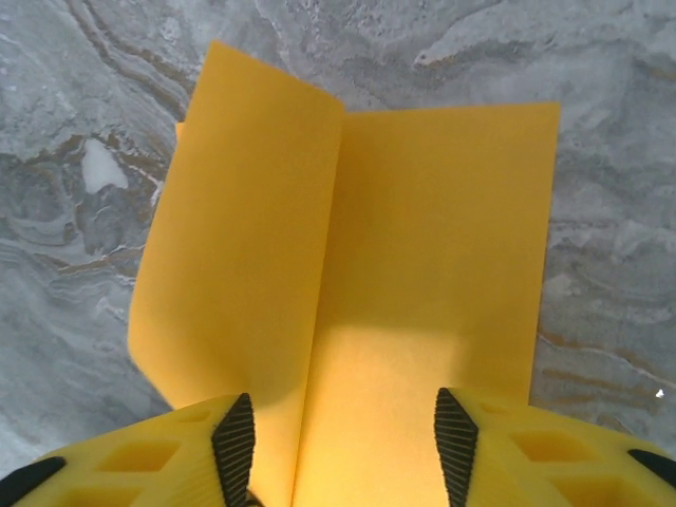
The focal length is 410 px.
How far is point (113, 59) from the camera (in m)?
0.122
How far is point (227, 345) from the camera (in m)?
0.097
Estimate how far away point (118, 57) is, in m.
0.121
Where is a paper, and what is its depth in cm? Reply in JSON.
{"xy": [420, 298], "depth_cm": 9.5}
